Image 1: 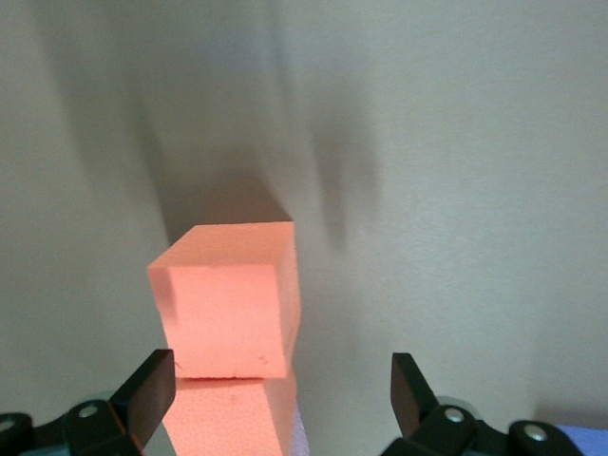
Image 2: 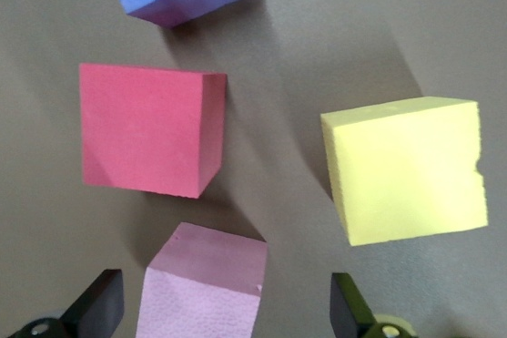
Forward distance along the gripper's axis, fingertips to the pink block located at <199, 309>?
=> 13mm
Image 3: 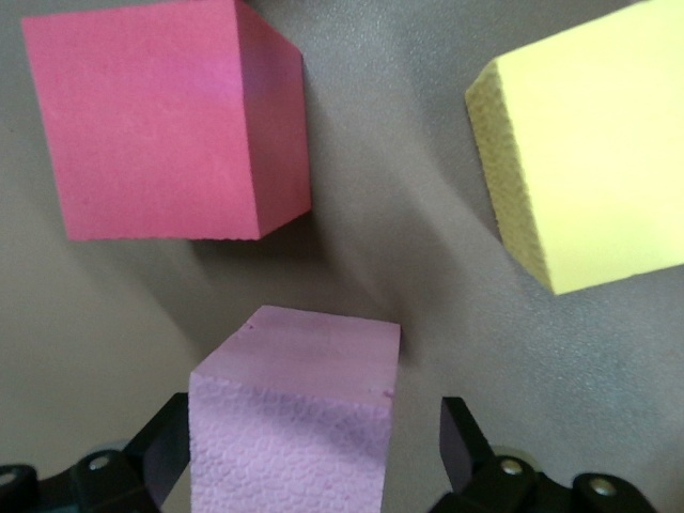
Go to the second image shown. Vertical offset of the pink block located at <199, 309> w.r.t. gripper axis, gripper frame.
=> down 16mm
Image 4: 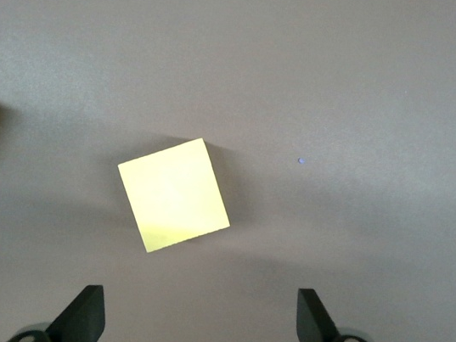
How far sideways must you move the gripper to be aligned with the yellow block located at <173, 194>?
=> left 22mm
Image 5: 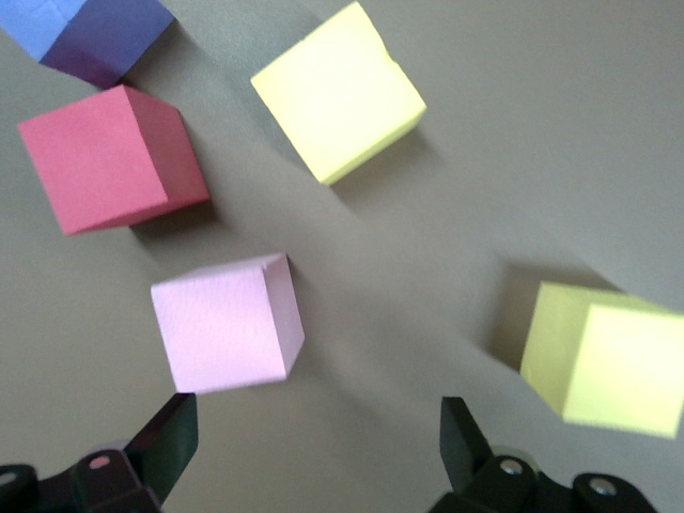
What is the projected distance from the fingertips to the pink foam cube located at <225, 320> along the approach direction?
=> 48mm
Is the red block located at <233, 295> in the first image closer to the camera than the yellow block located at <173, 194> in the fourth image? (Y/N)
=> Y
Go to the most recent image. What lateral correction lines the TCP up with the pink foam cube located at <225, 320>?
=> left 51mm
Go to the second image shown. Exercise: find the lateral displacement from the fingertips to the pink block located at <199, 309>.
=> left 15mm
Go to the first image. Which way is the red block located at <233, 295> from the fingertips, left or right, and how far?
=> left 20mm
